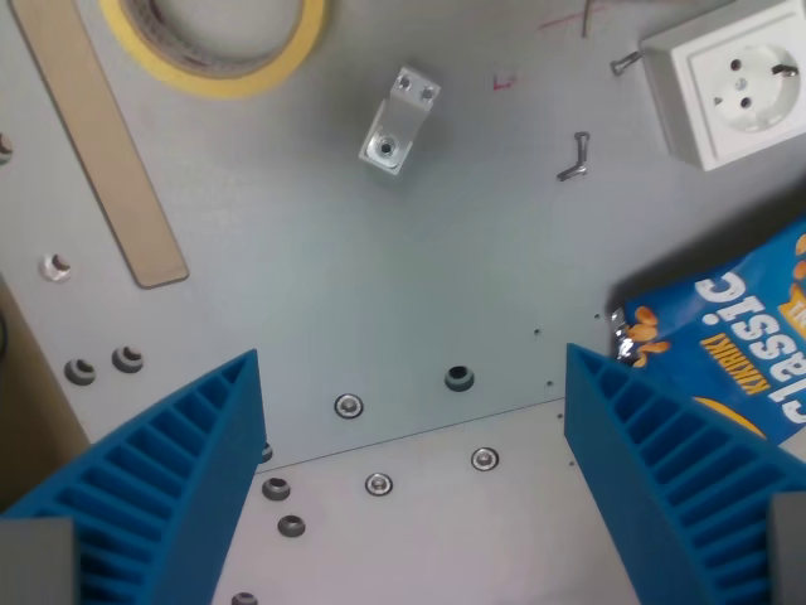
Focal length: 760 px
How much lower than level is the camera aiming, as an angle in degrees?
around 67°
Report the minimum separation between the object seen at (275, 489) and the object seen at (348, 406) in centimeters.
around 6.1 centimeters
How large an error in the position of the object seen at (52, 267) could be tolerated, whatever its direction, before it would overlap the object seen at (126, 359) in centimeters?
around 4.9 centimeters
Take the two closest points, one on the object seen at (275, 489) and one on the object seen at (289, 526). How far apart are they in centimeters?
around 1.3 centimeters
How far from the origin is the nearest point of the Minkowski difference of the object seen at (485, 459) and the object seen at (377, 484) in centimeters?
around 5.4 centimeters
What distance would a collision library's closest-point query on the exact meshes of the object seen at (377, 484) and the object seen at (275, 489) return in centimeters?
around 4.9 centimeters
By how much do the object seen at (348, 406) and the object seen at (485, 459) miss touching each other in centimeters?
around 7.7 centimeters
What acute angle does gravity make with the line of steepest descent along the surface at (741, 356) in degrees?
around 87°
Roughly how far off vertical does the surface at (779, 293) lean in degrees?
around 71°
